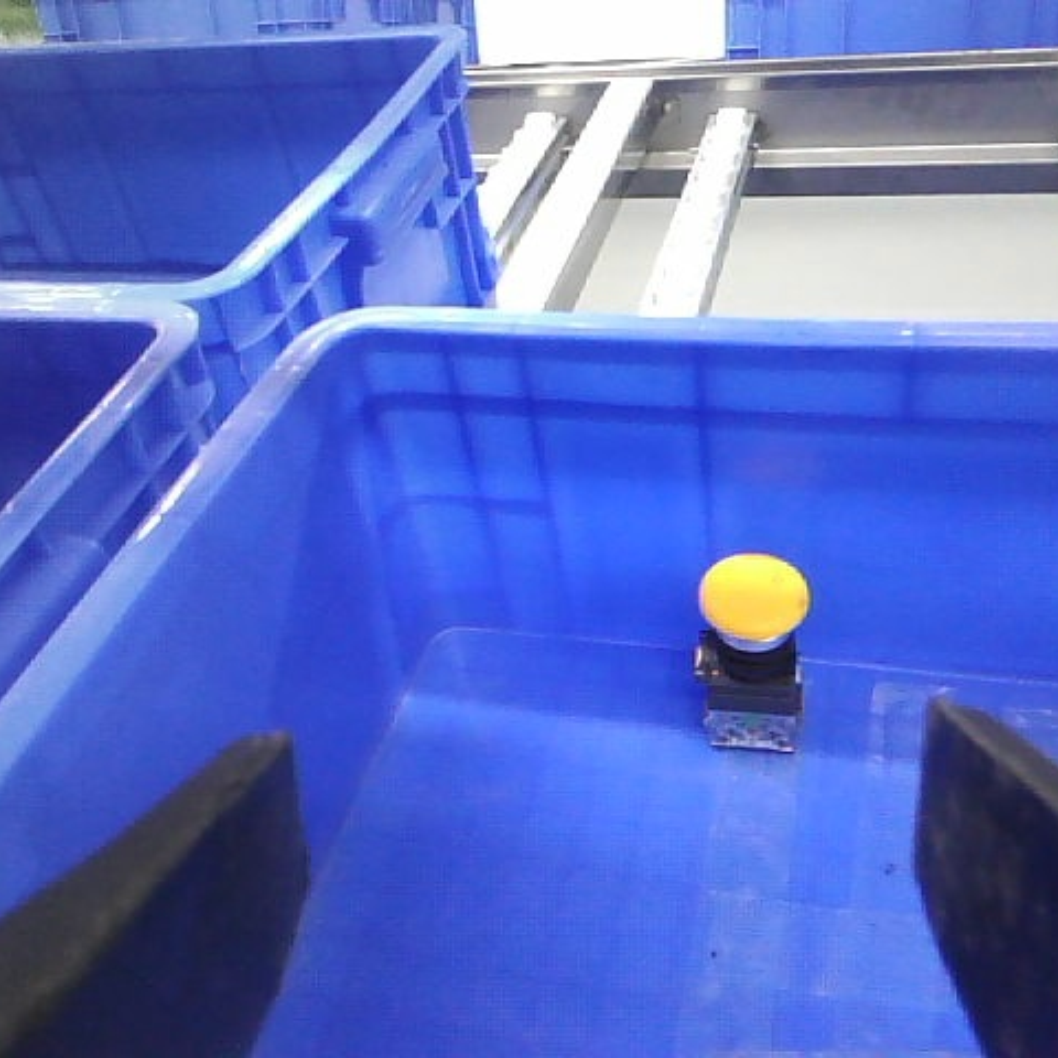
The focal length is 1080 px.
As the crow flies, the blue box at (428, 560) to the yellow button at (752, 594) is 14.2 centimeters.
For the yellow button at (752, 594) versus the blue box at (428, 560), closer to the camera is the yellow button.
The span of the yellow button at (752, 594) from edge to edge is 3.7 centimeters.
